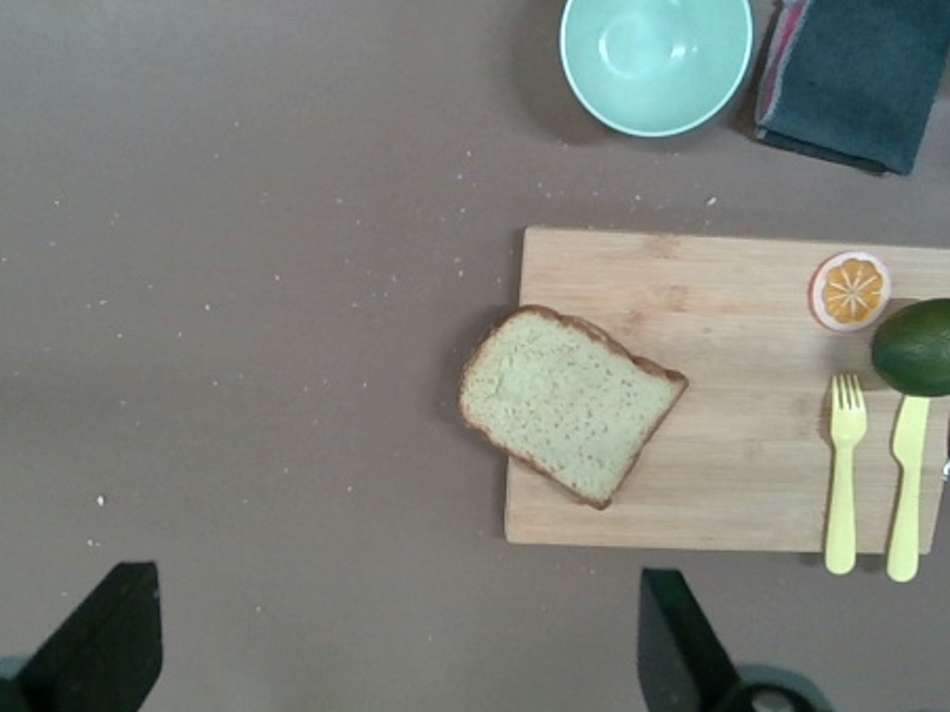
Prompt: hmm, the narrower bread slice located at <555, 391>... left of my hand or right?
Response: right

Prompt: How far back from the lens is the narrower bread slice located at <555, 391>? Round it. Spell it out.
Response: fifty-seven centimetres

